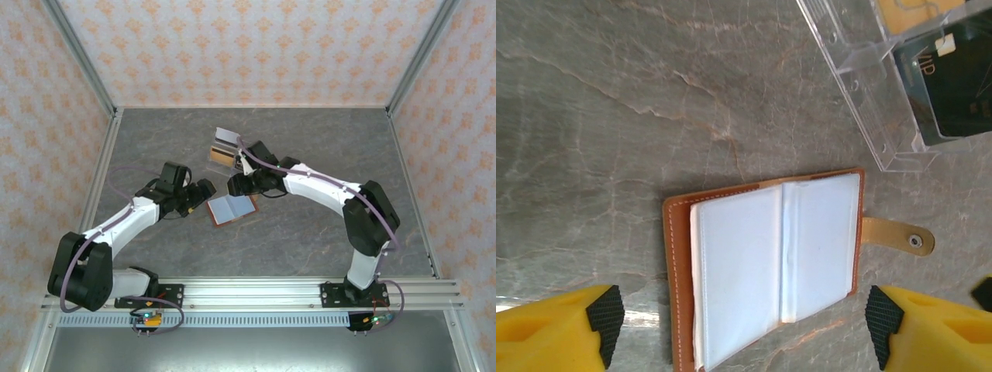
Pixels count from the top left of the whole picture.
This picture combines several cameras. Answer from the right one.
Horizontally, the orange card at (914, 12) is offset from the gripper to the right.
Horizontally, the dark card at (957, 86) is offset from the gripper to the right.
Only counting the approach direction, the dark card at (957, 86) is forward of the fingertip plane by 5.3 inches.
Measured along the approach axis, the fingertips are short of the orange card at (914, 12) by 4.8 inches.
